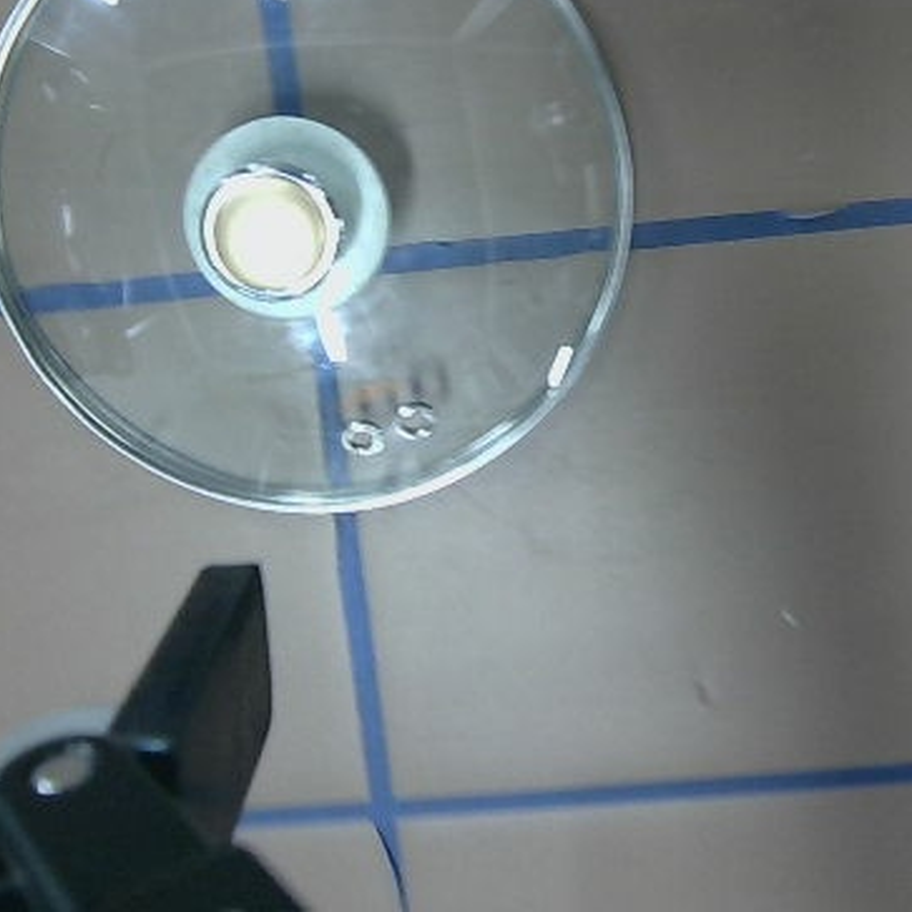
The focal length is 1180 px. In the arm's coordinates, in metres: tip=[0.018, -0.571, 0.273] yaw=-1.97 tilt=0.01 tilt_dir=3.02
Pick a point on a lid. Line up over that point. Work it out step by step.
Lid: pixel (302, 152)
Going straight down, the gripper lands at: (579, 246)
Gap right in the picture ~ -0.092 m
Gap up in the picture ~ 0.040 m
Picture right, in the arm's axes = (cos(yaw), sin(yaw)) = (cos(-1.97), sin(-1.97)) = (-0.389, -0.921)
Picture up, in the arm's axes = (-sin(yaw), cos(yaw)) = (0.921, -0.389)
Move = gap right * picture right + gap up * picture up = -0.092 * (-0.389, -0.921) + 0.040 * (0.921, -0.389) = (0.073, 0.069) m
New position = tip + move = (0.018, -0.571) + (0.073, 0.069) = (0.091, -0.502) m
Distance to move = sqrt(0.073**2 + 0.069**2) = 0.100 m
Lined up before moving (within 0.02 m)? 0.100 >= 0.02, so no
